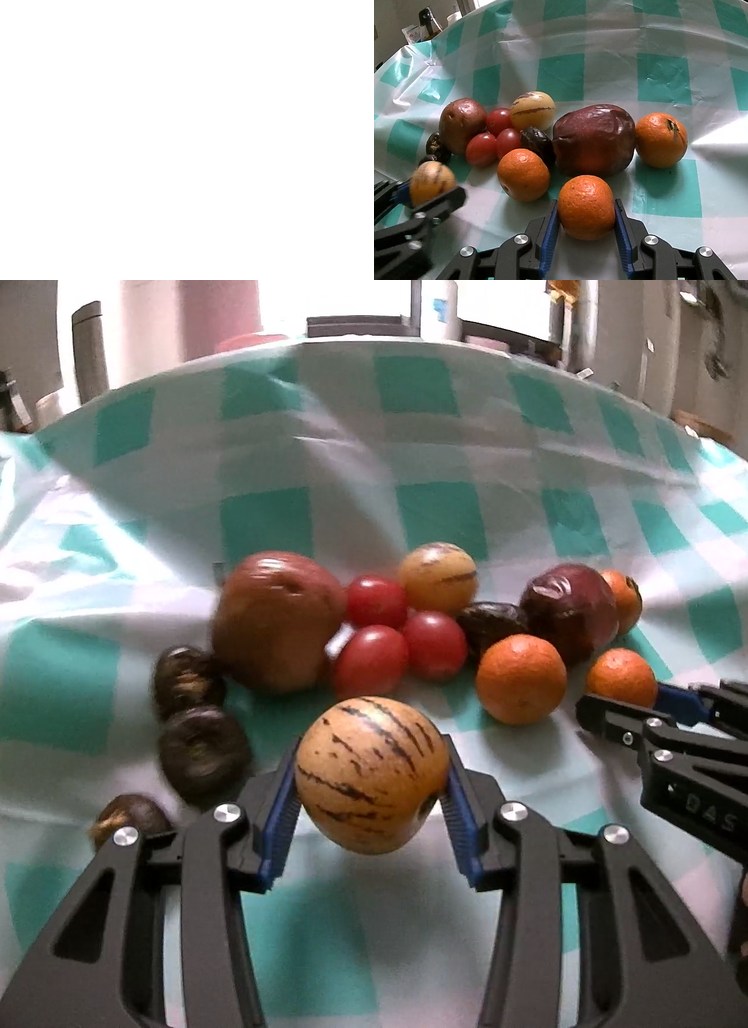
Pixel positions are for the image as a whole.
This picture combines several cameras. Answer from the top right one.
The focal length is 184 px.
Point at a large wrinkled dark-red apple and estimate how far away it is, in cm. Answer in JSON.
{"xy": [596, 140], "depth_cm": 11.8}
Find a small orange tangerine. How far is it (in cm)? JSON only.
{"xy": [586, 207], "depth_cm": 9.5}
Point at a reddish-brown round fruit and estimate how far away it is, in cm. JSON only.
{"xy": [462, 125], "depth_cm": 15.5}
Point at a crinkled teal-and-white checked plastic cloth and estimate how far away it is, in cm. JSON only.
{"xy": [668, 82], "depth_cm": 16.1}
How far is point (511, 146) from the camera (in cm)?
15.2
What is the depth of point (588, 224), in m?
0.095
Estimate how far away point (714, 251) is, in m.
0.094
